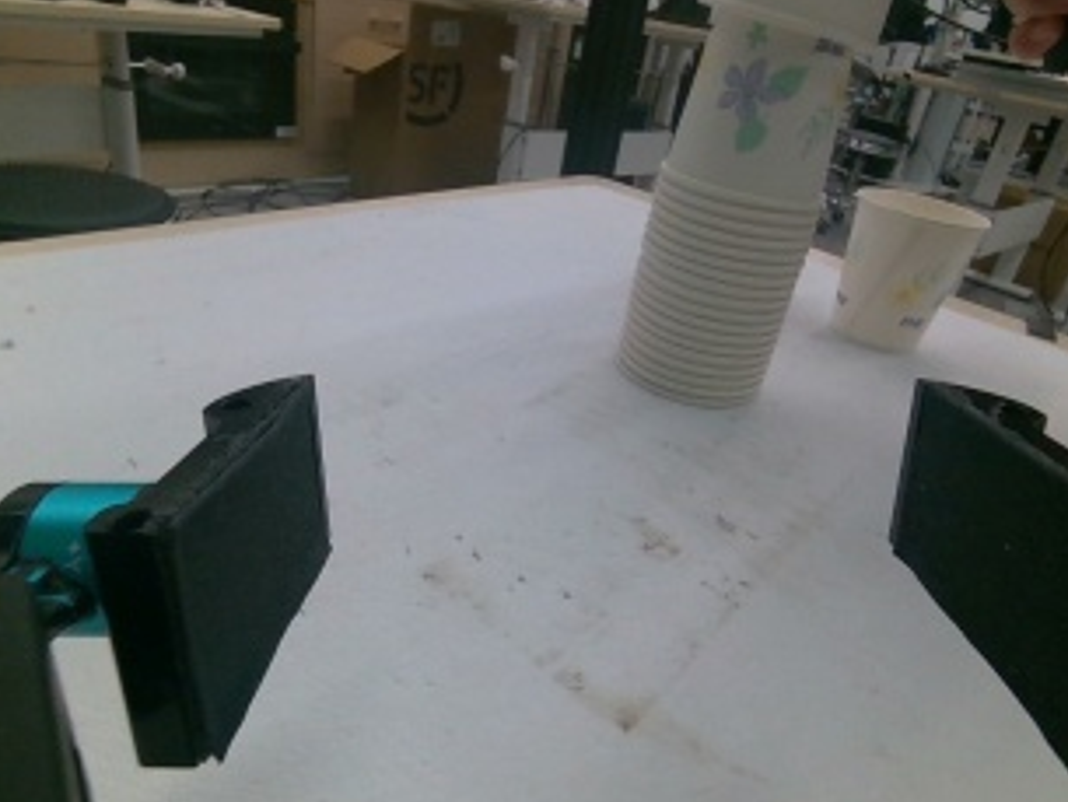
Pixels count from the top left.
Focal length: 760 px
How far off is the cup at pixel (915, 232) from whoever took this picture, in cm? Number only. 41.0
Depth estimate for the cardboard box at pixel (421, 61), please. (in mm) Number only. 2482
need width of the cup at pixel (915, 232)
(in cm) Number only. 6.2
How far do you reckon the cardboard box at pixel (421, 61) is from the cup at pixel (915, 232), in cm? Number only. 240.1
